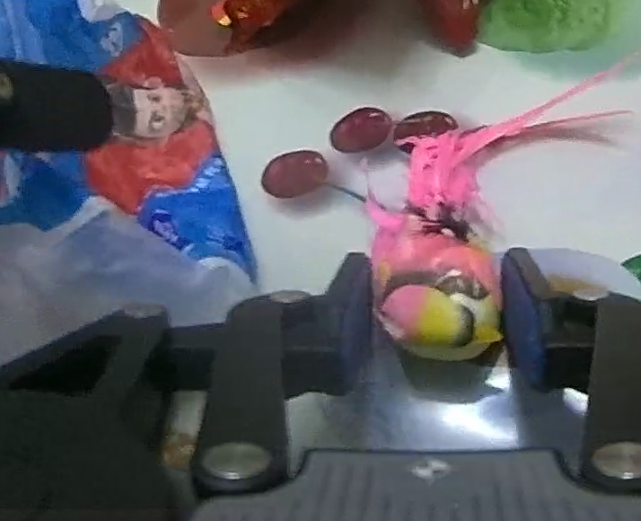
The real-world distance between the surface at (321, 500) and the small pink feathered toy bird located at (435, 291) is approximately 81 mm.
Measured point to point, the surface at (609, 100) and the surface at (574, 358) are 131 mm apart.
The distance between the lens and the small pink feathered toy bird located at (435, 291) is 135 mm.
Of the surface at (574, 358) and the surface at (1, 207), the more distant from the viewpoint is the surface at (1, 207).
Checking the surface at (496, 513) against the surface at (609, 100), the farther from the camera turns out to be the surface at (609, 100).
